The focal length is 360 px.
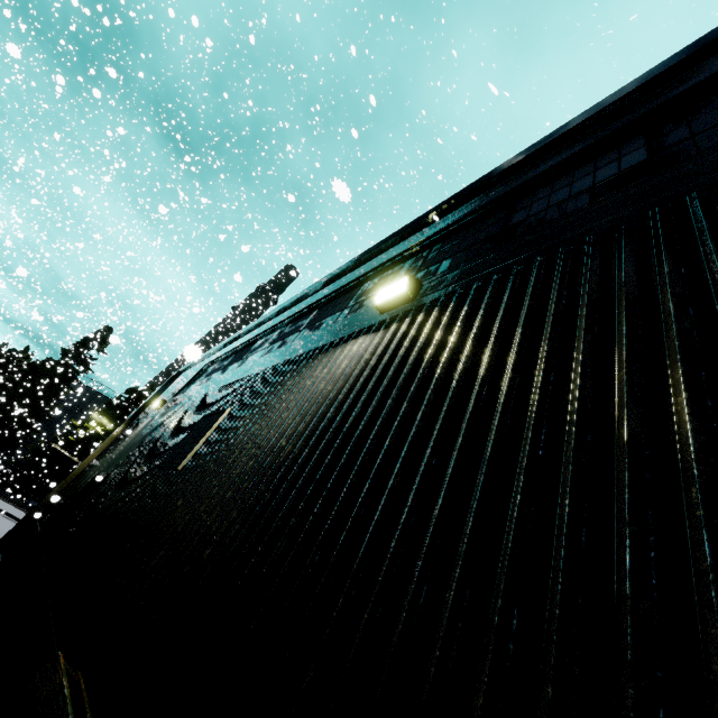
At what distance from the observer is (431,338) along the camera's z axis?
2.70 meters

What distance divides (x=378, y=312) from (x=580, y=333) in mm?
2313

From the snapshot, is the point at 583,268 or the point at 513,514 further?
the point at 583,268

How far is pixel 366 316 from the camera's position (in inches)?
163

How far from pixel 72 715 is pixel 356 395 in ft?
7.44

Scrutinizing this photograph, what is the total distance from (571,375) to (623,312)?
0.41 m

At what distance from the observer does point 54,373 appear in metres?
42.2

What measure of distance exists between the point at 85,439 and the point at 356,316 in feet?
154

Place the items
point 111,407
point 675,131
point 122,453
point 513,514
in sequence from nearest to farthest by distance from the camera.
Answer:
point 513,514 < point 675,131 < point 122,453 < point 111,407

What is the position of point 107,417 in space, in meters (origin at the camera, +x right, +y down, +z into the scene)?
(-29.16, 6.82, 41.56)

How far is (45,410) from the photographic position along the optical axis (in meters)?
41.6

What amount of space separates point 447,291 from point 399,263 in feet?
8.14

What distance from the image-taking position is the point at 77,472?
37.3ft

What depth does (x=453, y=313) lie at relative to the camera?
2.76 metres

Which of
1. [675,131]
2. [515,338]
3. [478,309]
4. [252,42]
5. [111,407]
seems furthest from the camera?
[111,407]

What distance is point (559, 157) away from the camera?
3873mm

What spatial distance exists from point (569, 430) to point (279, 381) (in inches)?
140

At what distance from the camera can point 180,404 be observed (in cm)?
848

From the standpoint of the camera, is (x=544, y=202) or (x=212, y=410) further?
(x=212, y=410)

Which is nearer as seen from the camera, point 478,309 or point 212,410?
point 478,309

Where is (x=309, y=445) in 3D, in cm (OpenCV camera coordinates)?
(-37, 65, 269)

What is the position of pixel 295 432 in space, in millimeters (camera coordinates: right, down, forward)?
(-535, 620, 3029)

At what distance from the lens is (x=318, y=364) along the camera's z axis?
13.1ft
